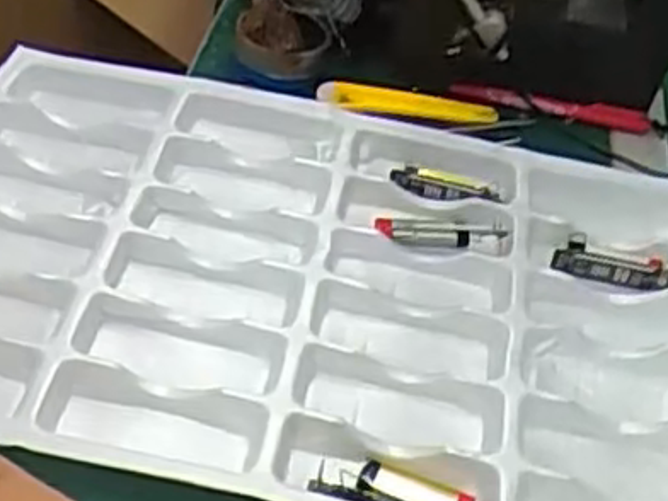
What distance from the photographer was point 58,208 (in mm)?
609

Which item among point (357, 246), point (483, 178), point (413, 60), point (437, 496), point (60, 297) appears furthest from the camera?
point (413, 60)

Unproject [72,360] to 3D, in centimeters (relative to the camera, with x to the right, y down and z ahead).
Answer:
(-12.7, 5.3, 51.4)

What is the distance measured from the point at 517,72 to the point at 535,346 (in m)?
0.26

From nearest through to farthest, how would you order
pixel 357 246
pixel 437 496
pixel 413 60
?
pixel 437 496 < pixel 357 246 < pixel 413 60

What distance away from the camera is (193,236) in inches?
24.65

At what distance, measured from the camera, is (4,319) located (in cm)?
55.1

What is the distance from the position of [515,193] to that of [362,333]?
15.3 cm

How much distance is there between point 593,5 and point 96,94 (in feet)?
1.17

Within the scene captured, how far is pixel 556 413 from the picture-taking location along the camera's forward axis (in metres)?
0.56

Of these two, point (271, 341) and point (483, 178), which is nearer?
point (271, 341)

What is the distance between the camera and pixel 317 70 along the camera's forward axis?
0.75m

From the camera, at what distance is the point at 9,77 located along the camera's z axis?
695 mm

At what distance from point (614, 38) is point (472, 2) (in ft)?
0.34

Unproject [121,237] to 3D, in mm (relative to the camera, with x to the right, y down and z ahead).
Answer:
(-118, -7, 591)

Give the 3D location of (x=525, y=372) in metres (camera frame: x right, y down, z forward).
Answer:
(0.099, 0.064, 0.568)

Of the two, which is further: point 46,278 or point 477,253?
point 477,253

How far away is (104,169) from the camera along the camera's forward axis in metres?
0.65

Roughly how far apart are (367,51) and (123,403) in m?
0.37

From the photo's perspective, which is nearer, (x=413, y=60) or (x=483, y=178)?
(x=483, y=178)

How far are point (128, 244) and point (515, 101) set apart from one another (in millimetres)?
330

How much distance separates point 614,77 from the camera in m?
0.78

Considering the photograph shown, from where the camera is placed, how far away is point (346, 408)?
0.56 metres
